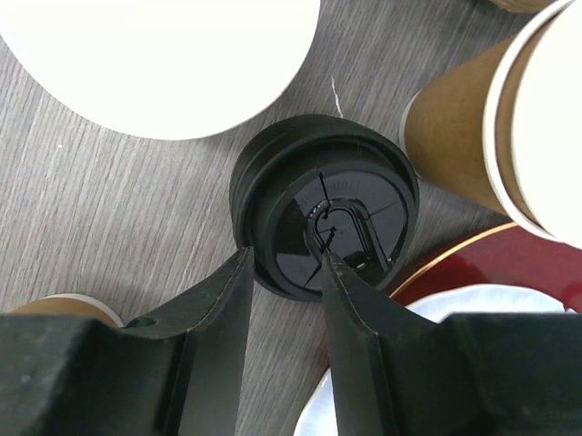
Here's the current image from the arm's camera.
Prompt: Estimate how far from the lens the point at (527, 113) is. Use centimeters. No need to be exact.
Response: 11 centimeters.

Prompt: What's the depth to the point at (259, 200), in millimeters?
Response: 148 millimeters.

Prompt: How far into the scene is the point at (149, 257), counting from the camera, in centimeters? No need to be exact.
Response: 20 centimeters.

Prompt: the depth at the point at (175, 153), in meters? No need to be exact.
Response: 0.19 meters.

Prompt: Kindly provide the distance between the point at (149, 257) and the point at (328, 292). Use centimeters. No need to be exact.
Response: 12 centimeters.

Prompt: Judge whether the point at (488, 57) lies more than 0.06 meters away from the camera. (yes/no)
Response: Yes.

